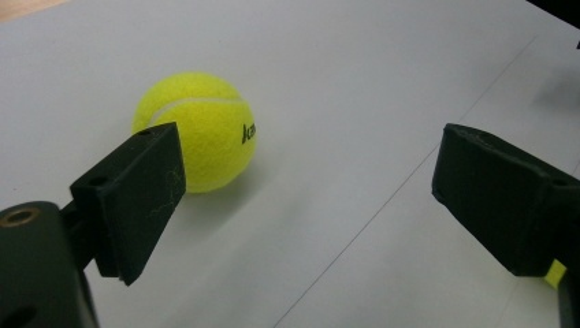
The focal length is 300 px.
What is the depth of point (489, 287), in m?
0.184
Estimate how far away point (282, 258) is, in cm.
17.3
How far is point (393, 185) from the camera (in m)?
0.209
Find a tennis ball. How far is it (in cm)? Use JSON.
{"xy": [192, 99], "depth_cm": 14.2}
